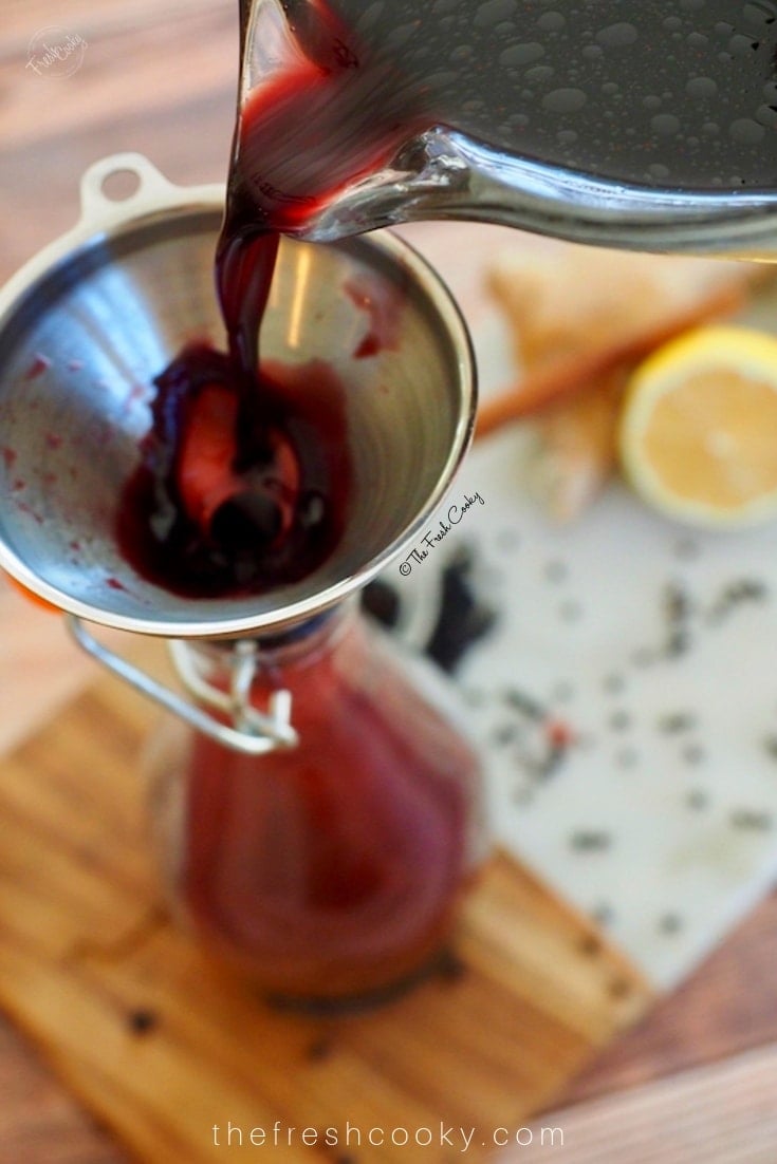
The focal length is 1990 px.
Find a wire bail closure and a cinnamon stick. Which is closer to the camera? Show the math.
Wire bail closure: at (216, 698), depth ≈ 46.0 cm
Cinnamon stick: at (596, 362), depth ≈ 64.5 cm
Comparison: 46.0 < 64.5
Closer to the camera: wire bail closure
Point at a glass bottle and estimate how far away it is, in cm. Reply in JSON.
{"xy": [322, 814], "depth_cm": 49.2}
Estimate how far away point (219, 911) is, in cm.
51.8
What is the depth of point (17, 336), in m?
0.419
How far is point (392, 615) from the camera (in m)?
0.620
